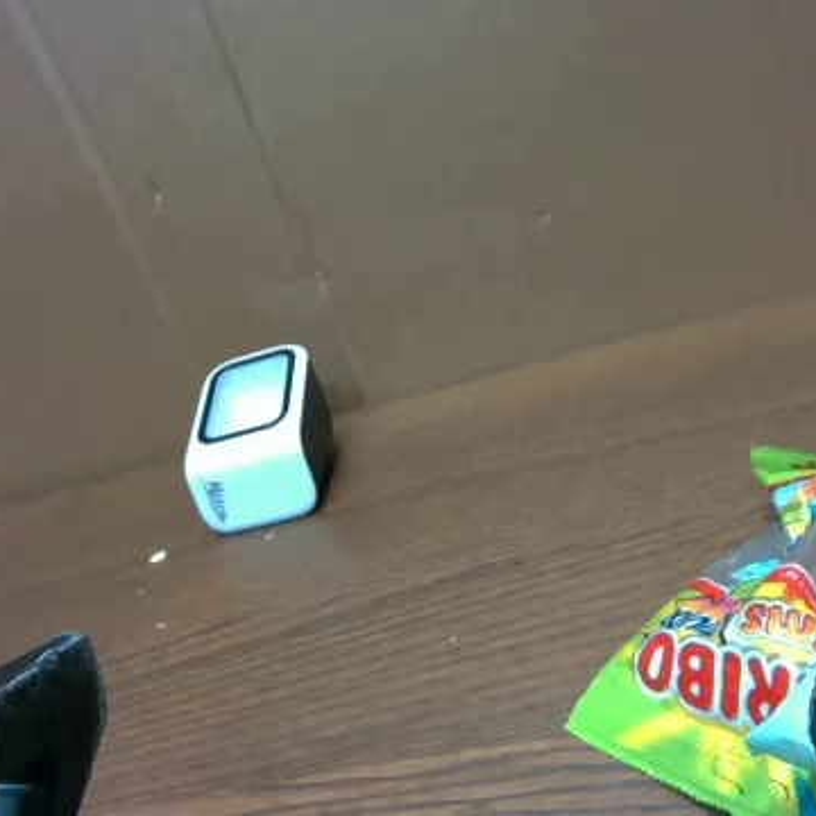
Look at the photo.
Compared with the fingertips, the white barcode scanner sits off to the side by 13.5 centimetres to the left.
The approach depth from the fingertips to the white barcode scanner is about 37.7 centimetres.
